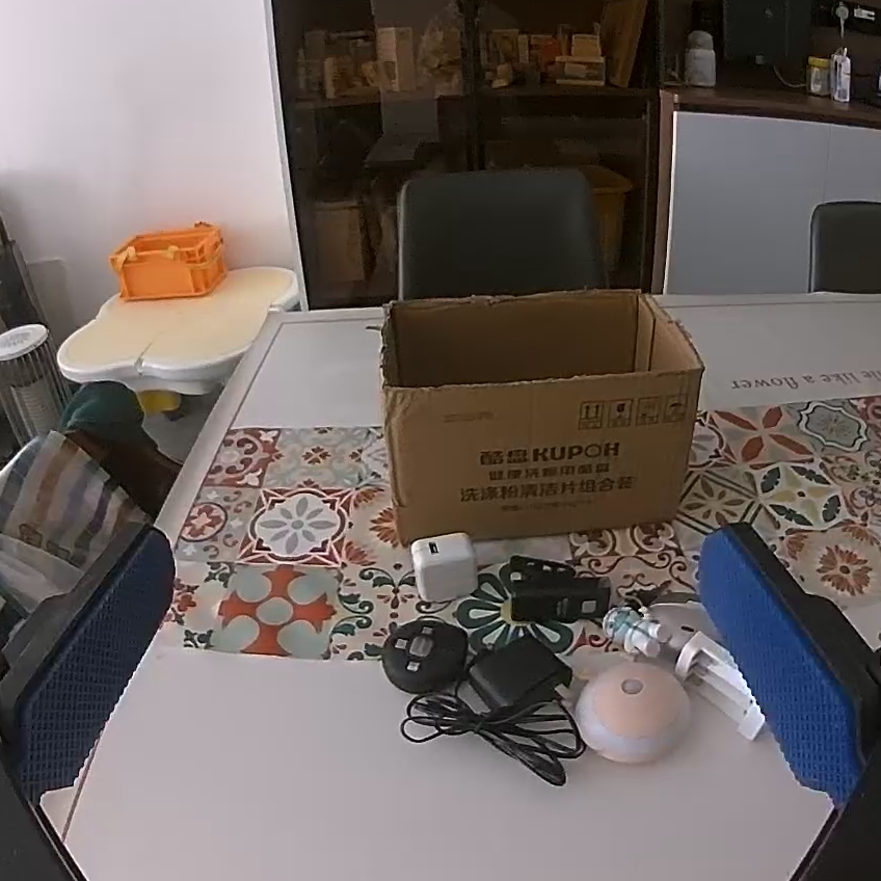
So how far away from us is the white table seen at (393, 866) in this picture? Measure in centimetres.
About 27.0 centimetres.

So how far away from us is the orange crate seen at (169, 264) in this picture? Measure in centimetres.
About 163.2 centimetres.

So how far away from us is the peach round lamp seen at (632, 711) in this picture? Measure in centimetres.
About 32.4 centimetres.

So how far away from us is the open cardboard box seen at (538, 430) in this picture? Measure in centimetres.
About 44.7 centimetres.

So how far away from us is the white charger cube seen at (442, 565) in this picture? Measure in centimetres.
About 43.9 centimetres.

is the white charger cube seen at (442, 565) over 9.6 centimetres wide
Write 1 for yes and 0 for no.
0

